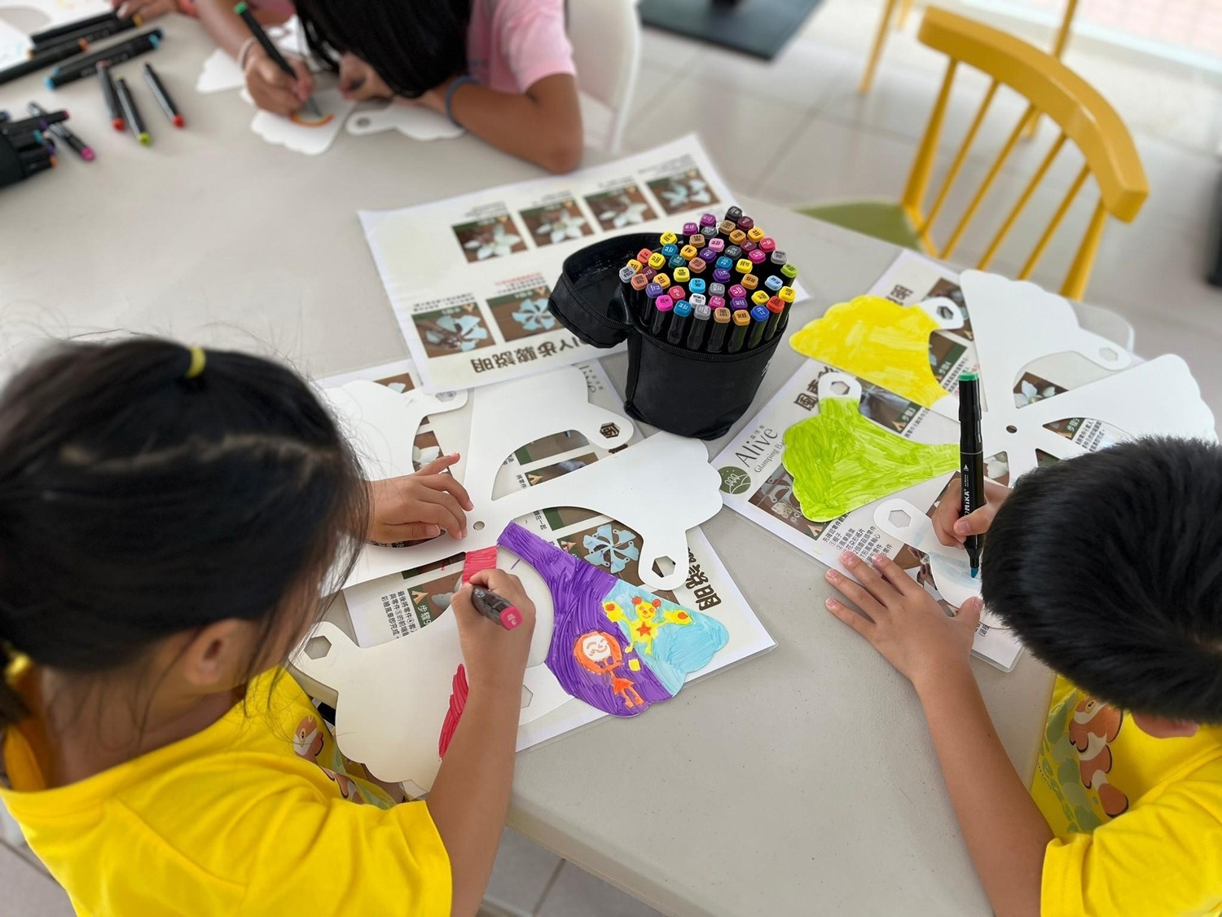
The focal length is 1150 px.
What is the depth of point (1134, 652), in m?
0.774
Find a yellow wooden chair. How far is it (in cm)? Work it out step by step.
Position in the image: (1043, 100)
Opposite edges: (798, 208), (1123, 127)
Size in pixels = √((1123 - 798)² + (208 - 127)²) = 335 px
Actual size ≈ 37.2 cm
Depth = focal length × actual size / size in pixels = 1150 × 37.2 / 335 = 127.7 cm
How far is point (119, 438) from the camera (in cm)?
67.6
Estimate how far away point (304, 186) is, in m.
1.217
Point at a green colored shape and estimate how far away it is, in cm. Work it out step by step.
Position in the image: (854, 460)
Opposite edges: (782, 460), (958, 460)
Size in pixels = 958 - 782 = 176 px
Actual size ≈ 15.4 cm
Depth = focal length × actual size / size in pixels = 1150 × 15.4 / 176 = 100.6 cm
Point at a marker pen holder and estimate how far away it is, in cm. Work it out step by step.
Position in the image: (654, 359)
Opposite edges: (564, 268), (735, 420)
Size in pixels = √((735 - 564)² + (420 - 268)²) = 229 px
Actual size ≈ 19.7 cm
Depth = focal length × actual size / size in pixels = 1150 × 19.7 / 229 = 98.9 cm
